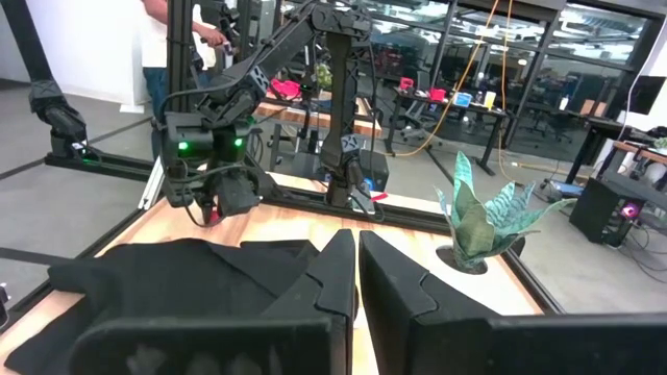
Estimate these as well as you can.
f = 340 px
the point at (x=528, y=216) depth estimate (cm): 45.2
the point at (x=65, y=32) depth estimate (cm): 359.9
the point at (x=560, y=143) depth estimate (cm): 461.9
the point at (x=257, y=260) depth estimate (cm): 50.4
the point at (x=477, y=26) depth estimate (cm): 418.3
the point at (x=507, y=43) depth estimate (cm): 424.7
